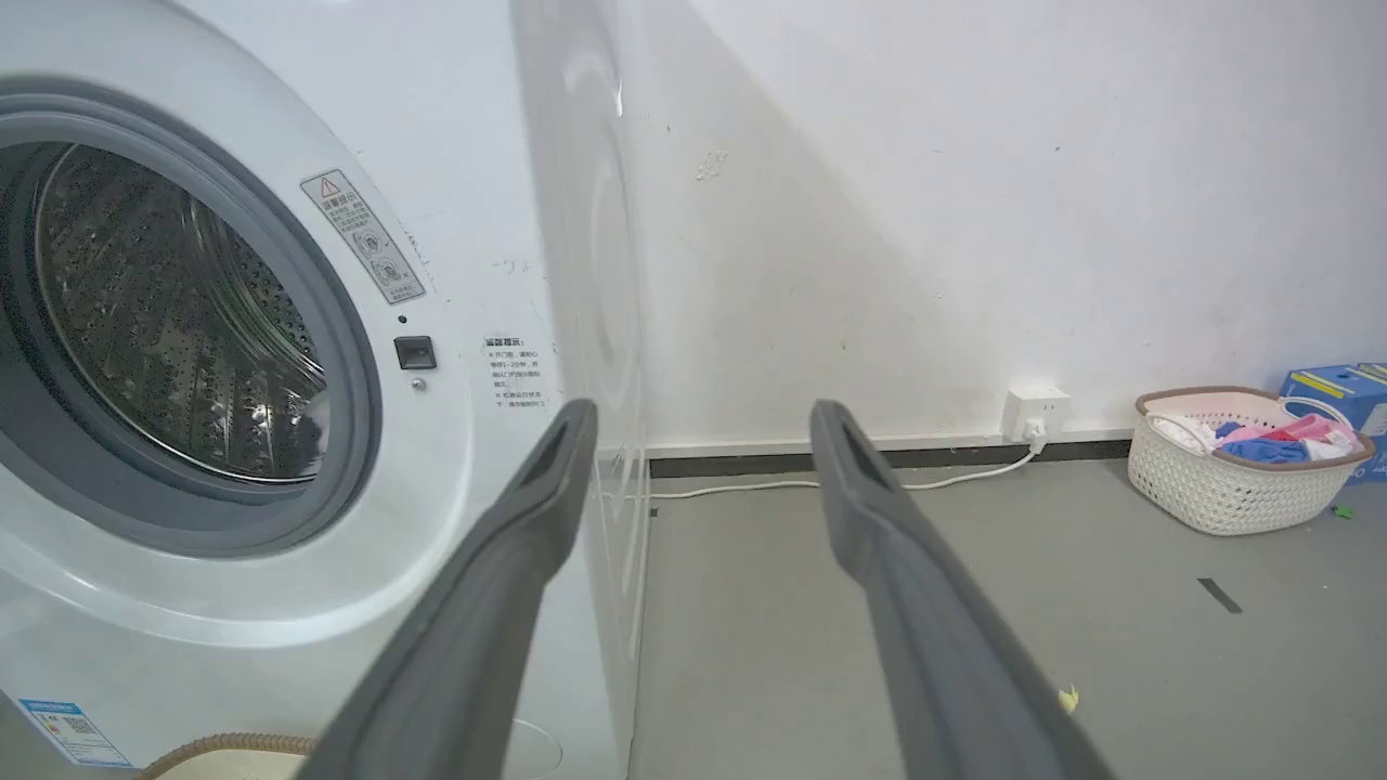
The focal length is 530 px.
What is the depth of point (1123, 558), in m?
0.762
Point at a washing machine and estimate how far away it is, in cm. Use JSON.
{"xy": [320, 209], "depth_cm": 29.6}
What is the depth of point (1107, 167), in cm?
77.6
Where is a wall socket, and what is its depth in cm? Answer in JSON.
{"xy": [1037, 402], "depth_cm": 90.5}
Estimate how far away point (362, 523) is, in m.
0.391
